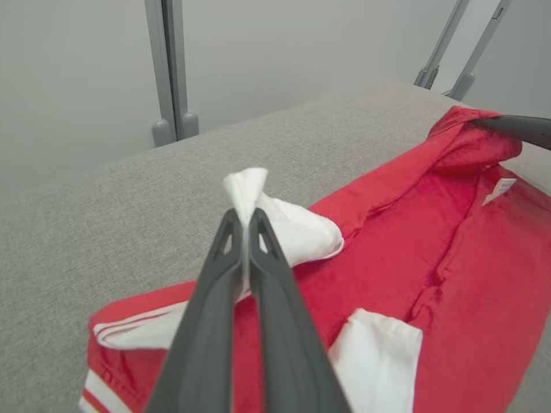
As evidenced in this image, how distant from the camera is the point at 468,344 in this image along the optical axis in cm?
19.5

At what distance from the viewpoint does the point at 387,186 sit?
28.0 centimetres

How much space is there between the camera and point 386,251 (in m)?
0.247

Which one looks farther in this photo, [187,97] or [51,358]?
[187,97]

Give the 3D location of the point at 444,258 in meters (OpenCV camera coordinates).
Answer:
(0.140, 0.043, 0.244)

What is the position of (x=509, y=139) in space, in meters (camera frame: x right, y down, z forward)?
(0.244, -0.070, 0.303)

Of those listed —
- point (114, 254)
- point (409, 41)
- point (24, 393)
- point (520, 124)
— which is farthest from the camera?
point (409, 41)

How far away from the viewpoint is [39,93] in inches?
16.18

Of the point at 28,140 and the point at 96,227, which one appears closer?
the point at 96,227

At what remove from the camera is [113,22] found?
420 millimetres

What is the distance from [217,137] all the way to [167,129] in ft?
0.957

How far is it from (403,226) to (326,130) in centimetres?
17.9

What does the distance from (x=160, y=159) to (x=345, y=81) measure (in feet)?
2.384

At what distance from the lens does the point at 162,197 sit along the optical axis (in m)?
0.262

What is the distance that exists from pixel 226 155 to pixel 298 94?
0.538 metres

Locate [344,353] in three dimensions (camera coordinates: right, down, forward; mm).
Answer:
(39, 83, 164)

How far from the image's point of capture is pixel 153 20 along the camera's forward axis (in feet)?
1.501

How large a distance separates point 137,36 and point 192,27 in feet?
0.347

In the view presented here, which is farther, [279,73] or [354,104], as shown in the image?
[279,73]

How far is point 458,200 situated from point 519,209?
66 millimetres

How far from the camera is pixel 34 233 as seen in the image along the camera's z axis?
8.63 inches

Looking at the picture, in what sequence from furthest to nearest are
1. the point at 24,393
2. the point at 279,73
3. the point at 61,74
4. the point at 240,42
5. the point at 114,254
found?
1. the point at 279,73
2. the point at 240,42
3. the point at 61,74
4. the point at 114,254
5. the point at 24,393

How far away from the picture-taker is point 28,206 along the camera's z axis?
0.241 meters
